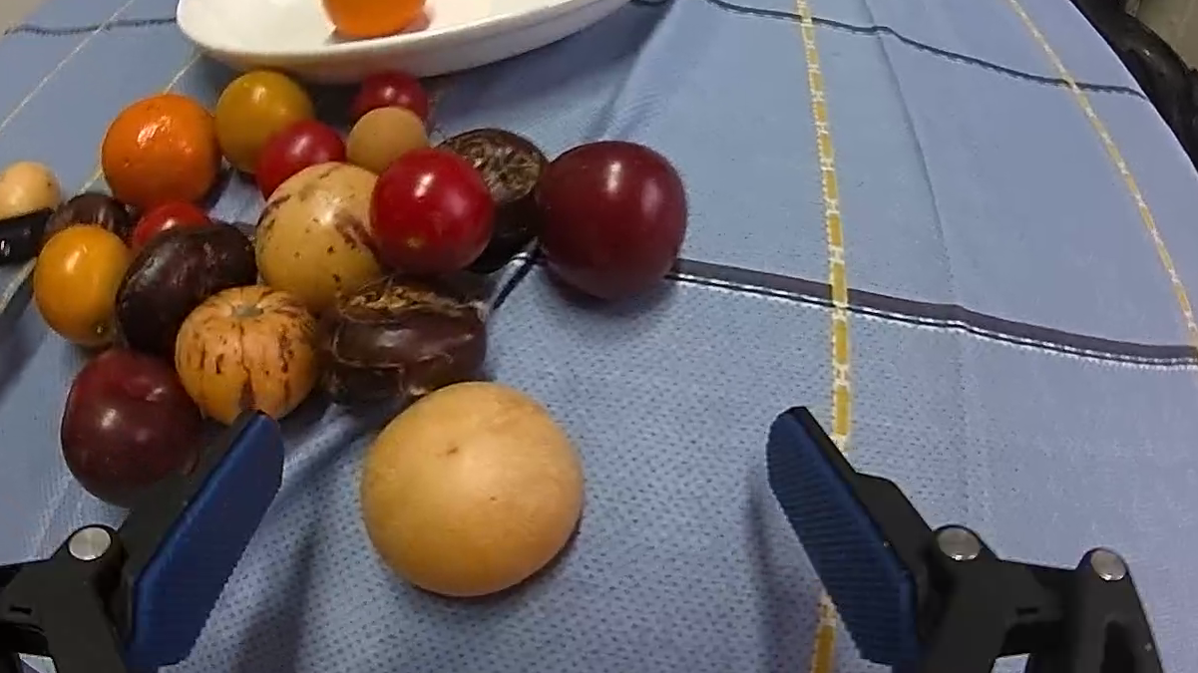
- required jaw opening for the red tomato @ (430, 199): 0.030 m
- the red tomato @ (430, 199) z distance from camera: 0.141 m
